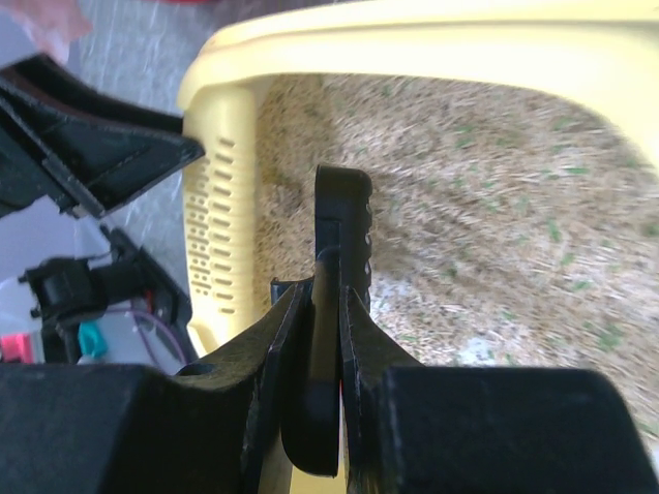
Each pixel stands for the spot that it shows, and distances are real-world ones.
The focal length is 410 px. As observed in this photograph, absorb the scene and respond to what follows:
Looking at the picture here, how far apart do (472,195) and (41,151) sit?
0.281 meters

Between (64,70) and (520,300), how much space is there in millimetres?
349

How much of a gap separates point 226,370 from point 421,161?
22.0 cm

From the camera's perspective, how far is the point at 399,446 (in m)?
0.032

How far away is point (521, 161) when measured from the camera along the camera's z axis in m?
0.221

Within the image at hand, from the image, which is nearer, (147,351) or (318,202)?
(318,202)

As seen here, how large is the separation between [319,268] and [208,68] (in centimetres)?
16.7

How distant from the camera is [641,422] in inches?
8.36

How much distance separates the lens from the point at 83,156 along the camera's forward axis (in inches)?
10.76

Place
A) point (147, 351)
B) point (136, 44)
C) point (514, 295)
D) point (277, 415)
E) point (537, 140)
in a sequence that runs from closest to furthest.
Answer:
point (277, 415), point (537, 140), point (514, 295), point (136, 44), point (147, 351)

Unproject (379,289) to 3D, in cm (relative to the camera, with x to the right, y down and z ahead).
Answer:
(3.9, 3.3, 31.6)

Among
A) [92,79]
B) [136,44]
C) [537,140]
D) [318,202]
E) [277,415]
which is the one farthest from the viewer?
[92,79]

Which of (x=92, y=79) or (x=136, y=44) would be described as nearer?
(x=136, y=44)

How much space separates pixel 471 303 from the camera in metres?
0.265

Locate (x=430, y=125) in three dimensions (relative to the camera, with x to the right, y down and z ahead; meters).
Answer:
(0.064, -0.076, 0.253)

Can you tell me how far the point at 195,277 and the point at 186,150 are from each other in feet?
0.353

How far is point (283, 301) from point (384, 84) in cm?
19.4

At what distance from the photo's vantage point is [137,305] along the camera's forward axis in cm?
65.2

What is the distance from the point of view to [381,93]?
0.886 ft

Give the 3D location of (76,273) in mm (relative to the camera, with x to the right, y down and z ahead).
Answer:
(-336, 35, 540)

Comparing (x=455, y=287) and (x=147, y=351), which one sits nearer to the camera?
(x=455, y=287)

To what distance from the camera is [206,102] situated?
0.898 feet

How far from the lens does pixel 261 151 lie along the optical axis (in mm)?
379
